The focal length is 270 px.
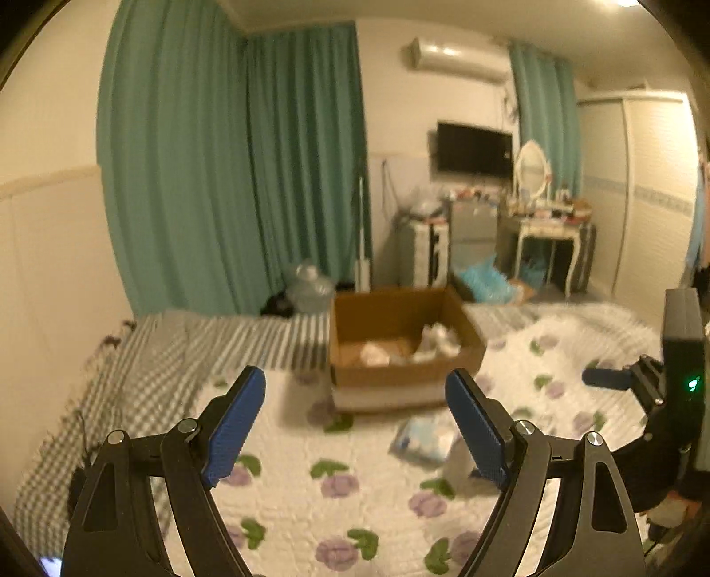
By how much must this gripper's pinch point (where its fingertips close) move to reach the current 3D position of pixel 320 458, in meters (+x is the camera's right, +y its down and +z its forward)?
(-0.045, 0.187, 0.197)

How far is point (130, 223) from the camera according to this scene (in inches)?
26.58

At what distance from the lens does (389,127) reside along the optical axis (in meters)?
1.849

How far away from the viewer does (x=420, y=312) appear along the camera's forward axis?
0.486m

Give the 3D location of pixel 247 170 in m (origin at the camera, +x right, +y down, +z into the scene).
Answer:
(-0.796, -0.966, 1.807)

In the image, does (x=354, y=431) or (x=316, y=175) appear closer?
(x=354, y=431)

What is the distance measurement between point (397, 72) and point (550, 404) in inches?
94.42

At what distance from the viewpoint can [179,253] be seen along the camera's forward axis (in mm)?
1006

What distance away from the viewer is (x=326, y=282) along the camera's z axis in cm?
171.7

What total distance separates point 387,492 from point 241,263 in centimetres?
172.5

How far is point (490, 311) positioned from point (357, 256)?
1.700 metres

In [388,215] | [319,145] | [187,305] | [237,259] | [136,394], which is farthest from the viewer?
[388,215]

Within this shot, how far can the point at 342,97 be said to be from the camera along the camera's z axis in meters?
1.747

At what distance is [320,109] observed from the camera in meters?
1.774

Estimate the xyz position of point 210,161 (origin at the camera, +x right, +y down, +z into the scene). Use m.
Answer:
(-0.799, -0.765, 1.247)

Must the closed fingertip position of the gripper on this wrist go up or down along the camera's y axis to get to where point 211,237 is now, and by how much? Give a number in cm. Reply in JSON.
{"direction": "up", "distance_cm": 35.4}

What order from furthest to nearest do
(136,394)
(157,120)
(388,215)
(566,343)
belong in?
(388,215)
(157,120)
(566,343)
(136,394)

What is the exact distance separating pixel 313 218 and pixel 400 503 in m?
2.144

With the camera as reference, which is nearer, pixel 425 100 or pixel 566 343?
pixel 566 343

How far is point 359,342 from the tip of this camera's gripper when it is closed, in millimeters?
379

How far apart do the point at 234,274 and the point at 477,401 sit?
1732 millimetres

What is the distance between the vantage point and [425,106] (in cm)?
175.9

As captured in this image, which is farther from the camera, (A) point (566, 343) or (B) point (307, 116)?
(B) point (307, 116)

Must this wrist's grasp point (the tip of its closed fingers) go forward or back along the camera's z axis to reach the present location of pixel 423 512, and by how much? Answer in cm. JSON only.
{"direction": "forward", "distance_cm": 11.7}

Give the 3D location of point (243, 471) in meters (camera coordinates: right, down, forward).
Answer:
(-0.148, 0.236, 0.294)

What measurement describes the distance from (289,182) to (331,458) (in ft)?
6.825

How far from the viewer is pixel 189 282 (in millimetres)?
1086
